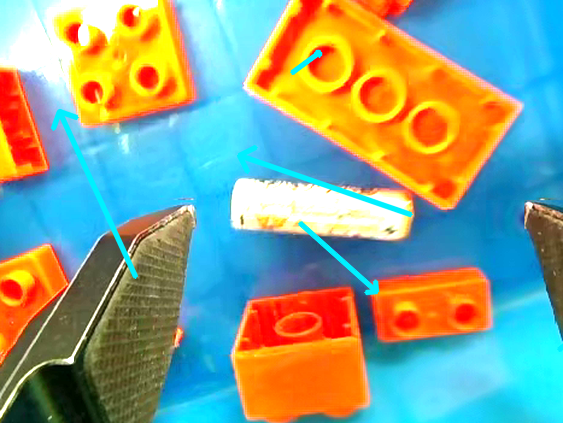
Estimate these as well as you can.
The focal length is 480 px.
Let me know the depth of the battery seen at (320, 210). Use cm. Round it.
13 cm.
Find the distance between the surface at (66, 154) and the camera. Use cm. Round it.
14 cm.
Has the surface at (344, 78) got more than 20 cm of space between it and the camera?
No.
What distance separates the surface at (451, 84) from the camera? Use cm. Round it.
12 cm.
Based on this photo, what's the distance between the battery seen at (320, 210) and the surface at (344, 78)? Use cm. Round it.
3 cm.
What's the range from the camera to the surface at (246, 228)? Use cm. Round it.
13 cm.
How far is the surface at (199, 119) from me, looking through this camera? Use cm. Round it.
13 cm.
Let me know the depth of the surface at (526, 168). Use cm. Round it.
13 cm.
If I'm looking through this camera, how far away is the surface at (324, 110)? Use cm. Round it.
12 cm.
